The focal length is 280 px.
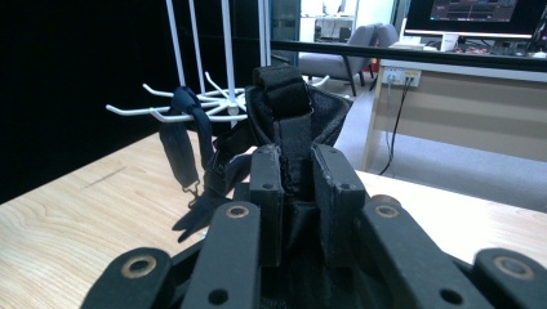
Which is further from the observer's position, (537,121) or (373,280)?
(537,121)

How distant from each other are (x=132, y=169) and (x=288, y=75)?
507mm

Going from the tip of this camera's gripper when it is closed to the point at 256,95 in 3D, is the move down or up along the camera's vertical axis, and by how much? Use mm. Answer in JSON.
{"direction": "up", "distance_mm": 34}

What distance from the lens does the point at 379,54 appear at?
41.37 inches

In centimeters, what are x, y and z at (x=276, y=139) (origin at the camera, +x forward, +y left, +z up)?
(11.8, -0.2, 0.6)

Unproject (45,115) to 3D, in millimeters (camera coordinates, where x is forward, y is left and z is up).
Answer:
(932, 761, 131)

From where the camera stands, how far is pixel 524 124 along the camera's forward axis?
4.098ft

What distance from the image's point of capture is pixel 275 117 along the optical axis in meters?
0.12

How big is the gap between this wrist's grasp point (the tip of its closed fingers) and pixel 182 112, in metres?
0.14

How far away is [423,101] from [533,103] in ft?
1.38

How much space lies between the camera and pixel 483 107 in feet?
4.22

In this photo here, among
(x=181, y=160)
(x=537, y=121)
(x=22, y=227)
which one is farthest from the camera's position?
(x=537, y=121)

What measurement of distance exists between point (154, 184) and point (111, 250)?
15.0 centimetres

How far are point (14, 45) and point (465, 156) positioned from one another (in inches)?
94.94

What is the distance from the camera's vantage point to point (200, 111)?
21.6 cm

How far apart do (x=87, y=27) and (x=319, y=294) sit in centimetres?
127.4

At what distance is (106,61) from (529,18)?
1930 mm

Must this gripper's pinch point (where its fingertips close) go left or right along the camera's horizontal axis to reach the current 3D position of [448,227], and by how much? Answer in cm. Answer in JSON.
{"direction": "right", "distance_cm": 24.7}

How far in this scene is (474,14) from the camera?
1.41 meters

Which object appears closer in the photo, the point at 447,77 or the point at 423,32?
the point at 447,77

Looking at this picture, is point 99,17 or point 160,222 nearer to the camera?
point 160,222

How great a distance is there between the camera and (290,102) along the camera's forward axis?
12.2cm

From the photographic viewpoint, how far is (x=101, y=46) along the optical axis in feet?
3.54

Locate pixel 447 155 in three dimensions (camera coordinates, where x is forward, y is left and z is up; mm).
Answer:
(1973, -1232, -7)

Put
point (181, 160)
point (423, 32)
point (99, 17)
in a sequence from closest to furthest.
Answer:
point (181, 160), point (99, 17), point (423, 32)

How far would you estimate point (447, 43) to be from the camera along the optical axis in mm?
1524

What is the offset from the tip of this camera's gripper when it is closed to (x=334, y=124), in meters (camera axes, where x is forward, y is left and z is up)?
(0.012, -0.019, 0.020)
